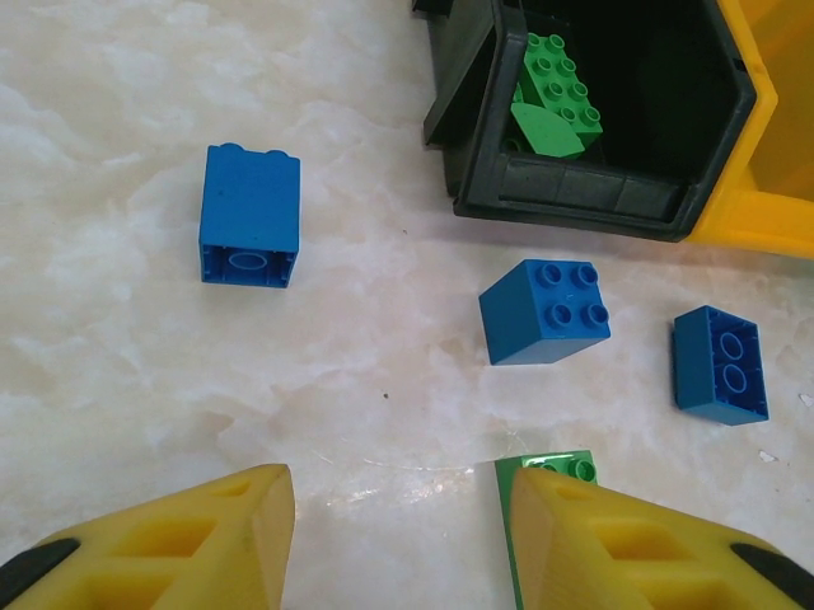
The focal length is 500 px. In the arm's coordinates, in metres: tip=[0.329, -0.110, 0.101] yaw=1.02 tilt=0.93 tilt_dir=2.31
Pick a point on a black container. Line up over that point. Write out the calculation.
Black container: pixel (659, 64)
Going straight down, the gripper lands at: (312, 511)
Error right in the picture ~ 0.146 m
Error up in the picture ~ 0.207 m
Picture right, in the arm's axes = (cos(yaw), sin(yaw)) = (cos(1.02), sin(1.02)) = (0.523, 0.852)
Picture up, in the arm's axes = (-sin(yaw), cos(yaw)) = (-0.852, 0.523)
Move = error right * picture right + error up * picture up = 0.146 * (0.523, 0.852) + 0.207 * (-0.852, 0.523) = (-0.100, 0.233) m
Goal = tip + move = (0.329, -0.110) + (-0.100, 0.233) = (0.229, 0.123) m
Length of the move = sqrt((-0.100)**2 + 0.233**2) = 0.254 m
Already lined up (within 0.02 m)? 0.254 >= 0.02, so no
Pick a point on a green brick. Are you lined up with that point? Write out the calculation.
Green brick: pixel (550, 83)
Going straight down, the gripper lands at: (312, 511)
Error right in the picture ~ 0.097 m
Error up in the picture ~ 0.201 m
Picture right, in the arm's axes = (cos(yaw), sin(yaw)) = (cos(1.02), sin(1.02)) = (0.523, 0.852)
Picture up, in the arm's axes = (-sin(yaw), cos(yaw)) = (-0.852, 0.523)
Move = error right * picture right + error up * picture up = 0.097 * (0.523, 0.852) + 0.201 * (-0.852, 0.523) = (-0.121, 0.188) m
Goal = tip + move = (0.329, -0.110) + (-0.121, 0.188) = (0.208, 0.078) m
Length of the move = sqrt((-0.121)**2 + 0.188**2) = 0.224 m
Lined up (within 0.02 m)? 0.224 >= 0.02, so no
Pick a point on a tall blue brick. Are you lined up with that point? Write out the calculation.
Tall blue brick: pixel (716, 343)
Going straight down, the gripper lands at: (312, 511)
Error right in the picture ~ 0.178 m
Error up in the picture ~ 0.074 m
Picture right, in the arm's axes = (cos(yaw), sin(yaw)) = (cos(1.02), sin(1.02)) = (0.523, 0.852)
Picture up, in the arm's axes = (-sin(yaw), cos(yaw)) = (-0.852, 0.523)
Move = error right * picture right + error up * picture up = 0.178 * (0.523, 0.852) + 0.074 * (-0.852, 0.523) = (0.030, 0.190) m
Goal = tip + move = (0.329, -0.110) + (0.030, 0.190) = (0.359, 0.080) m
Length of the move = sqrt(0.030**2 + 0.190**2) = 0.192 m
Lined up (within 0.02 m)? 0.192 >= 0.02, so no
